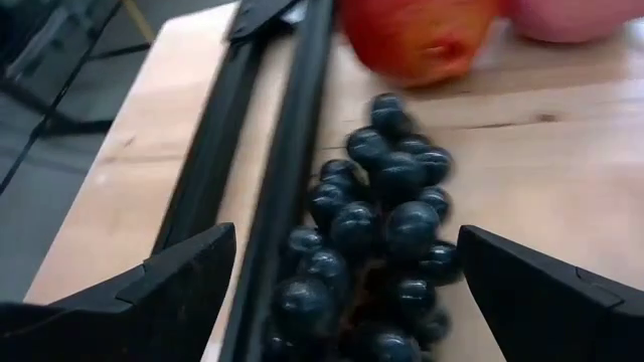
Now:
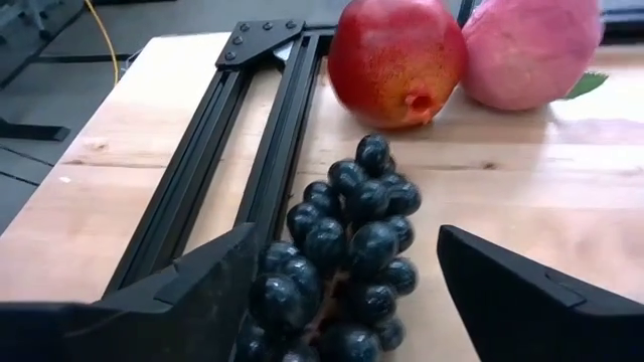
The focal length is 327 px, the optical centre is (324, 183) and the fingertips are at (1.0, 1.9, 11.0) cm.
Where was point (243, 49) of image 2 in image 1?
[251, 18]
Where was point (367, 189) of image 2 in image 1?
[391, 161]
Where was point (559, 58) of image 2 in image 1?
out of view
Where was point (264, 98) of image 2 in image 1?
[279, 69]
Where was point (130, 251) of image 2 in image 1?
[157, 248]
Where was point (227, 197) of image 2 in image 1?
[249, 182]
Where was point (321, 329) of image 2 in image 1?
[353, 321]
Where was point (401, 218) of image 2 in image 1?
[437, 190]
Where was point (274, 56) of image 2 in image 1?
[282, 20]
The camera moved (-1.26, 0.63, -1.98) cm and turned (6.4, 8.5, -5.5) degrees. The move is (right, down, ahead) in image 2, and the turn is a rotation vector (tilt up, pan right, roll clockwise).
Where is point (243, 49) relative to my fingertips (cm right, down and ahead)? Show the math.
Same point in image 1: (251, 18)
Lens distortion: small
Without the rotation = (251, 18) rotated by (-6.4, -8.5, 5.5) degrees = (218, 48)
Shift in x = 218 - 243 = -25 px
Pixels from centre = 218 - 324 = -106 px
Depth = (focal length * move right - pixels from centre * move ahead) / shift = (327 * (-1.26) - (-106) * (-1.98)) / (-25) = (-412.02 - 209.88) / (-25) = -621.9 / (-25) = 24.9 cm
Right of the camera = (x - centre x) * depth / focal length = (243 - 324) * 24.9 / 327 = -6.2 cm
Down from the camera = (y - centre y) * depth / focal length = (49 - 183) * 24.9 / 327 = -10.2 cm
From the fingertips = (right, down, depth) - fingertips = (-6.2, -10.2, 24.9) - (1.0, 1.9, 11.0) = (-7.2, -12.1, 13.9) cm
If I closed now, would that point be between the fingertips? no
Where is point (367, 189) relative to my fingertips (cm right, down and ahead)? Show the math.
Same point in image 1: (391, 161)
Lens distortion: small
Without the rotation = (391, 161) rotated by (-6.4, -8.5, 5.5) degrees = (342, 202)
Shift in x = 342 - 367 = -25 px
Pixels from centre = 342 - 324 = 18 px
Depth = (focal length * move right - pixels from centre * move ahead) / shift = (327 * (-1.26) - 18 * (-1.98)) / (-25) = (-412.02 - (-35.64)) / (-25) = -376.38 / (-25) = 15.1 cm
Right of the camera = (x - centre x) * depth / focal length = (367 - 324) * 15.1 / 327 = 2.0 cm
Down from the camera = (y - centre y) * depth / focal length = (189 - 183) * 15.1 / 327 = 0.3 cm
From the fingertips = (right, down, depth) - fingertips = (2.0, 0.3, 15.1) - (1.0, 1.9, 11.0) = (1.0, -1.6, 4.1) cm
If I closed now, would that point be between the fingertips? no
